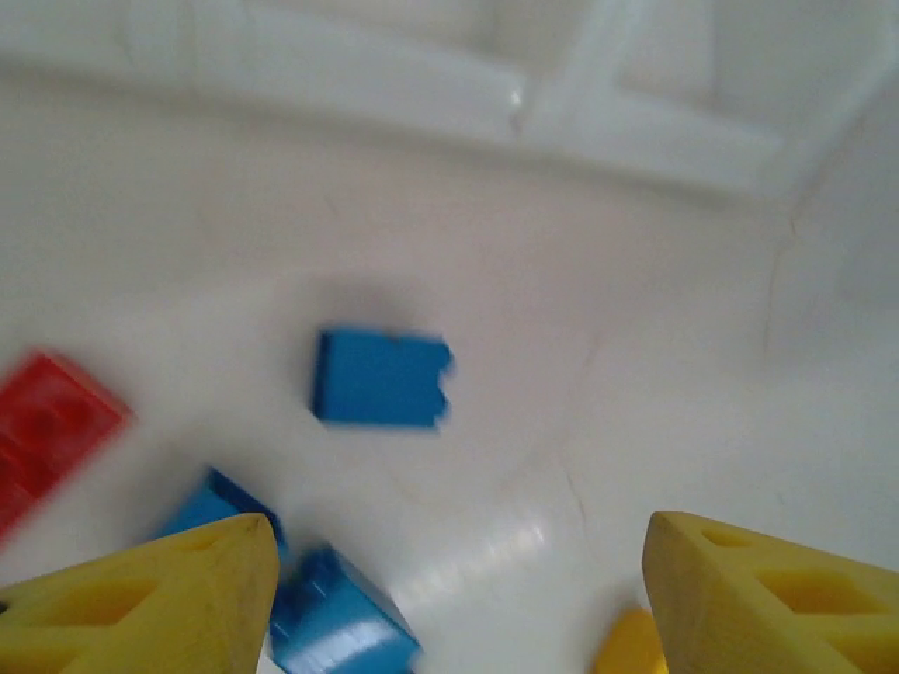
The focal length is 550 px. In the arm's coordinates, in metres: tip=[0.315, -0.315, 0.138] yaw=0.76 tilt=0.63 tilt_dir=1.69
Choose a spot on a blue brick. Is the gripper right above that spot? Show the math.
Blue brick: at (381, 377)
Spot straight below the gripper: (332, 446)
Offset right in the picture: about 0.011 m
Offset up in the picture: about 0.026 m
Picture right, in the arm's axes = (cos(yaw), sin(yaw)) = (cos(0.76), sin(0.76)) = (0.725, 0.689)
Picture up, in the arm's axes = (-sin(yaw), cos(yaw)) = (-0.689, 0.725)
Move = offset right * picture right + offset up * picture up = 0.011 * (0.725, 0.689) + 0.026 * (-0.689, 0.725) = (-0.010, 0.026) m
New position = tip + move = (0.315, -0.315) + (-0.010, 0.026) = (0.305, -0.289) m
Length of the move = sqrt((-0.010)^2 + 0.026^2) = 0.028 m
Lined up (within 0.02 m)? 0.028 >= 0.02, so no
